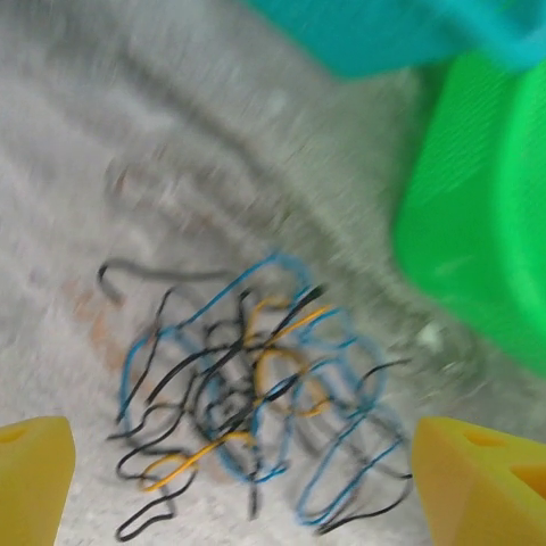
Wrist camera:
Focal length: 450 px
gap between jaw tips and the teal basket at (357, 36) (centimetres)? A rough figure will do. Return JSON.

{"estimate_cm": 21}

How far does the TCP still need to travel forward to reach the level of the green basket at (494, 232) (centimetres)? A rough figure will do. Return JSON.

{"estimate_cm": 11}

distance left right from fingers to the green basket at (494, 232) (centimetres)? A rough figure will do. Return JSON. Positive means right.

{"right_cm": 11}

